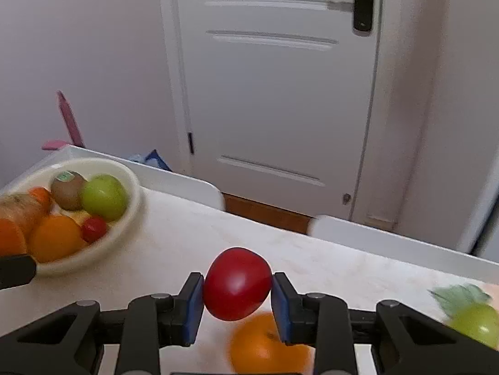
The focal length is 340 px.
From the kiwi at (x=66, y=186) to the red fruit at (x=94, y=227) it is 0.086 metres.
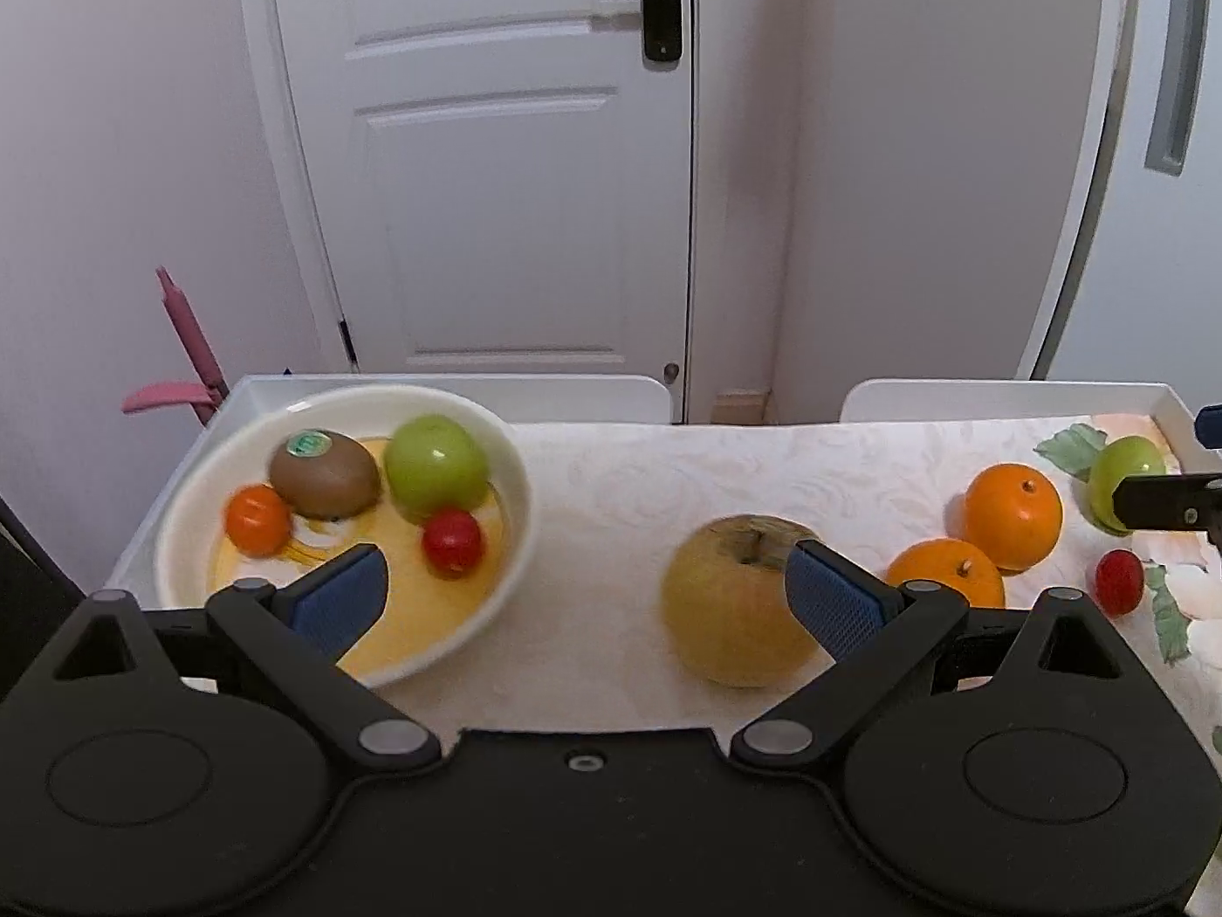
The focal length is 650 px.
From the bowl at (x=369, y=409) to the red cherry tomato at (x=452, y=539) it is 0.122 metres.
